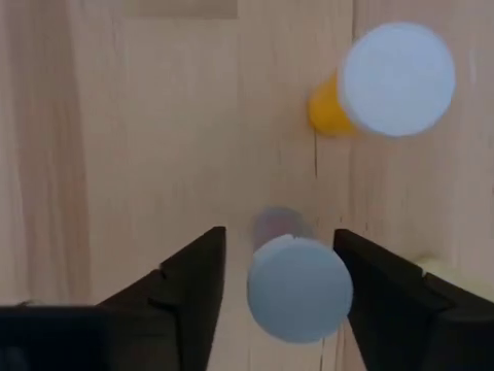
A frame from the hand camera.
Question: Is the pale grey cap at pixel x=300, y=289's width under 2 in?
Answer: Yes.

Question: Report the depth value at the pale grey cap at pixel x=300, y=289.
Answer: About 79 mm.

